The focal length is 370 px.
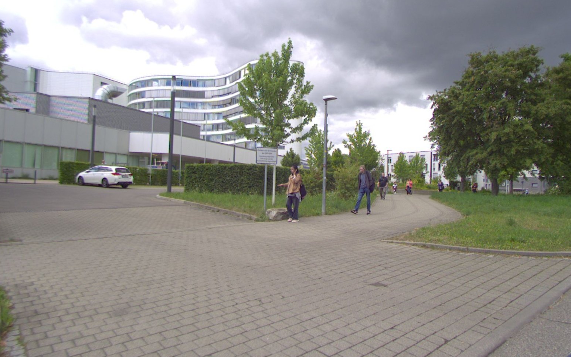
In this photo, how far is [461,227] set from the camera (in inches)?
344

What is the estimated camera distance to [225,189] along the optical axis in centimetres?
1953

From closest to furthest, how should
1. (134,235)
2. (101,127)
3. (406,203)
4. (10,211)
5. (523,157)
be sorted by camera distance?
(134,235) → (10,211) → (406,203) → (523,157) → (101,127)

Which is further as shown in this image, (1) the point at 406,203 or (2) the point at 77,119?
(2) the point at 77,119

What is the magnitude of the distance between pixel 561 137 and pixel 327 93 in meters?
21.4

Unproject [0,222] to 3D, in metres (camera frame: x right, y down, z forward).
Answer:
(-7.09, 1.06, 9.20)

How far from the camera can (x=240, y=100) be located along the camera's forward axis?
14119 mm

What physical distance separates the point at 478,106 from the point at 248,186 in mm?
15472

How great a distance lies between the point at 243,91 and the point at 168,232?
25.9ft

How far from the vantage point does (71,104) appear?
4373cm

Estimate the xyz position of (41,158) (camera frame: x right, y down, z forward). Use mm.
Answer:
(-23061, -1815, 34880)

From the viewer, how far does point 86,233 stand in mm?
8308

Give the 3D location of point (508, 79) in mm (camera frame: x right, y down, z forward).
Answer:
(13228, -5648, 21545)

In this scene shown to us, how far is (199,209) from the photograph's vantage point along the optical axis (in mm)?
13290

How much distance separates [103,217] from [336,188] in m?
10.7

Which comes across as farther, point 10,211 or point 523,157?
point 523,157

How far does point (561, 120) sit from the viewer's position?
22095mm

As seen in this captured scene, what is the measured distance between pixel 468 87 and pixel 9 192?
27.3 metres

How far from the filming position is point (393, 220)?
35.7 ft

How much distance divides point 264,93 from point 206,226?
6.69 meters

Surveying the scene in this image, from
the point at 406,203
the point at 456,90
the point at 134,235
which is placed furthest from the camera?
the point at 456,90

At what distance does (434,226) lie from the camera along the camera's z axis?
29.0 feet

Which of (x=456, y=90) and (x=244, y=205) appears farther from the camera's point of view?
(x=456, y=90)
